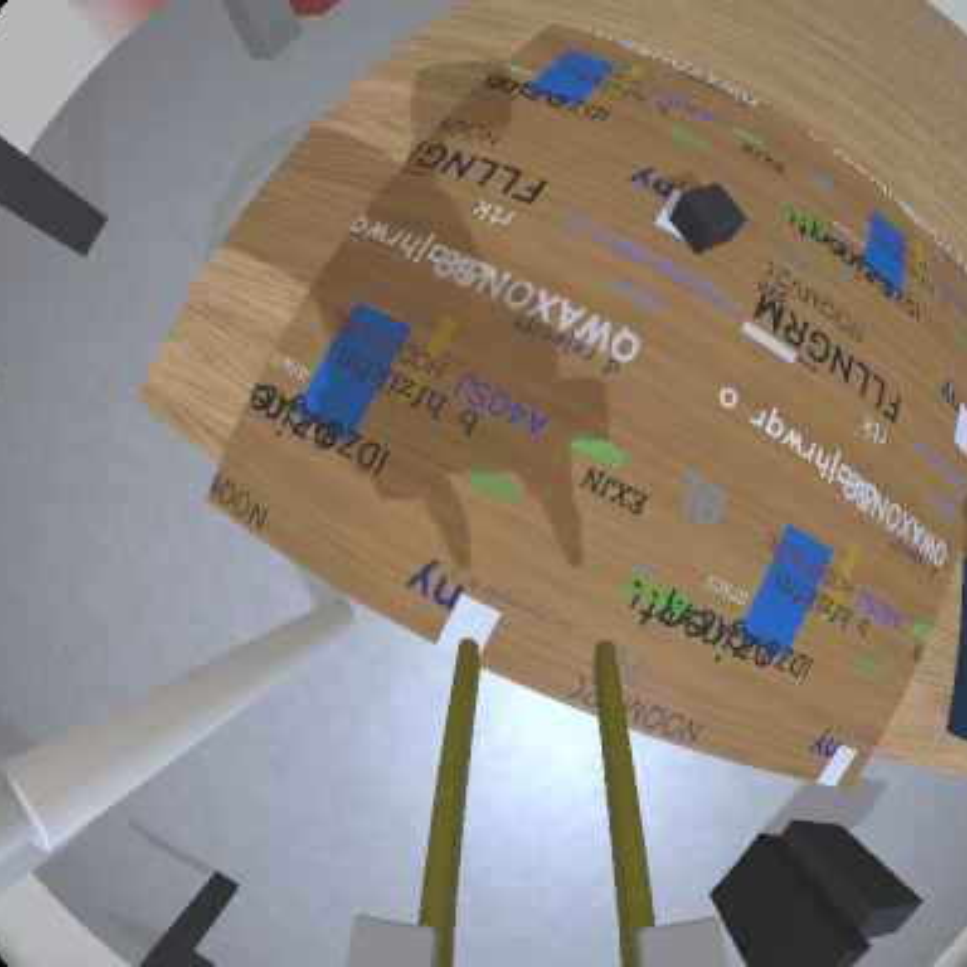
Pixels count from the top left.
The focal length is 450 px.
I'm trying to aim at the block @ (706,217) — tell me the sideways and up/down shift. Answer in a sentence.
Answer:
Correction is 0.070 m to the right and 0.134 m up.
What's the sideways correction so the jaws line up with the spot at (693,399)? Tell me briefly.
Answer:
0.064 m to the right or so.
wrist cam says up or down from the gripper's centerline for the spot at (532,212)? Tell me briefly.
Answer:
Up, toward the spot at (532,212).
How far vertically does the spot at (693,399) sit from the gripper's forward line, in the gripper's own frame? Answer in a sentence.
Answer:
I'd say 0.058 m up.
Along the approach direction, how far must the gripper still advance to reach the block @ (706,217)? Tell me briefly.
Answer:
0.095 m more.
